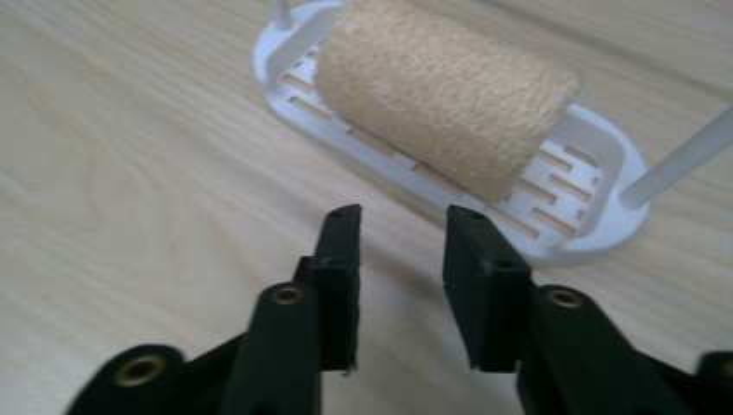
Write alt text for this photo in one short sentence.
A black two-fingered gripper faces a loofah resting in a white slotted tray on a wood-grain surface.

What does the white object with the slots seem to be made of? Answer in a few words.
White plastic

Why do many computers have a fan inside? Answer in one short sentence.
The fan moves air through the computer to keep its parts from overheating.

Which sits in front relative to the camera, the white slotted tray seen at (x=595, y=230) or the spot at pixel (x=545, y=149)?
The white slotted tray seen at (x=595, y=230).

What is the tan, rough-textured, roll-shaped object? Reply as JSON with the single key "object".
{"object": "loofah sponge"}

